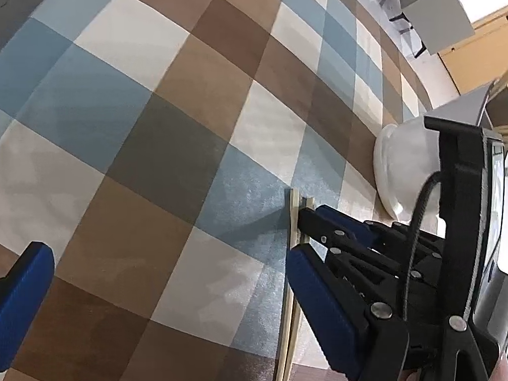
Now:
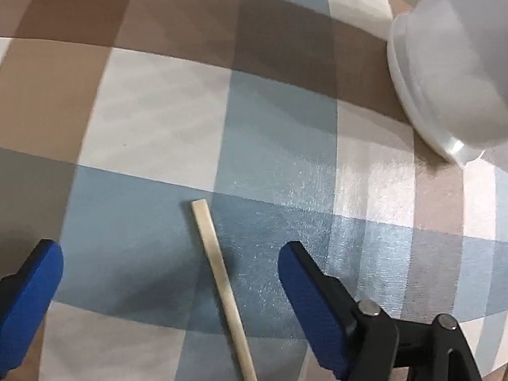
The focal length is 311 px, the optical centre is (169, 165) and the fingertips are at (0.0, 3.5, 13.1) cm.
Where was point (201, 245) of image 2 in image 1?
[288, 214]
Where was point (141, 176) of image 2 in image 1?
[260, 164]
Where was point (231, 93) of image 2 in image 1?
[304, 136]
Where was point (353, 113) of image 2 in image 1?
[352, 170]
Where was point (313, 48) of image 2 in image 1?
[341, 125]
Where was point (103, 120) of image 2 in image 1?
[244, 121]
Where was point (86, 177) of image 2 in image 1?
[231, 153]
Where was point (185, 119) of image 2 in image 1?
[283, 140]
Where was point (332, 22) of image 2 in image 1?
[352, 115]
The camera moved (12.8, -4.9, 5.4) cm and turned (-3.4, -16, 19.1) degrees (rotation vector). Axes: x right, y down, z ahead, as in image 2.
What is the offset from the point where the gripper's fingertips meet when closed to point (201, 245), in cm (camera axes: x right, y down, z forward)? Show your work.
Same point in image 1: (288, 214)
Lens distortion: small
With the camera's turn undone = (288, 214) rotated by (3.4, 16, -19.1) degrees = (409, 138)
Disparity in x = 409 − 201 = 208 px
Pixels from centre = 409 − 169 = 240 px
Depth = (focal length × move right − pixels from centre × move ahead) / disparity = (311 × 12.8 − 240 × 5.4) / 208 = (3980.8 − 1296) / 208 = 2684.8 / 208 = 12.9 cm
Right of the camera = (x − centre x) × depth / focal length = (201 − 169) × 12.9 / 311 = 1.3 cm
Down from the camera = (y − centre y) × depth / focal length = (245 − 165) × 12.9 / 311 = 3.3 cm
From the fingertips = (right, down, depth) − fingertips = (1.3, 3.3, 12.9) − (0.0, 3.5, 13.1) = (1.3, -0.2, -0.2) cm
Between the fingers? yes
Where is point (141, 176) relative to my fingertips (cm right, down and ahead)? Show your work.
Same point in image 1: (260, 164)
Lens distortion: small
With the camera's turn undone = (260, 164) rotated by (3.4, 16, -19.1) degrees = (355, 95)
Disparity in x = 355 − 141 = 214 px
Pixels from centre = 355 − 169 = 186 px
Depth = (focal length × move right − pixels from centre × move ahead) / disparity = (311 × 12.8 − 186 × 5.4) / 214 = (3980.8 − 1004.4) / 214 = 2976.4 / 214 = 13.9 cm
Right of the camera = (x − centre x) × depth / focal length = (141 − 169) × 13.9 / 311 = -1.3 cm
Down from the camera = (y − centre y) × depth / focal length = (176 − 165) × 13.9 / 311 = 0.5 cm
From the fingertips = (right, down, depth) − fingertips = (-1.3, 0.5, 13.9) − (0.0, 3.5, 13.1) = (-1.3, -3.0, 0.8) cm
Between the fingers? no
